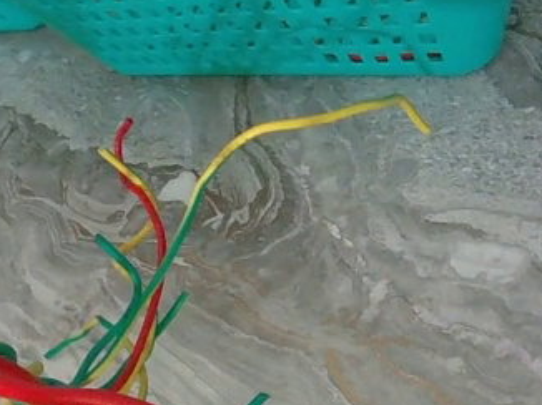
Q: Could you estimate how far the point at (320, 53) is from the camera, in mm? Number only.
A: 271
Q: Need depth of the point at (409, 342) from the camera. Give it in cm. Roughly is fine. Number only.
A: 22
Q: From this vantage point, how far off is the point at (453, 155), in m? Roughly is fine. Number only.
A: 0.25
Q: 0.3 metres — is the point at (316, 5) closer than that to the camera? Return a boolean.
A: true
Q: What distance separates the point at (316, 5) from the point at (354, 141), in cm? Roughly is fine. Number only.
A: 6
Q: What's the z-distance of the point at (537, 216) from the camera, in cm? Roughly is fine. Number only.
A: 23
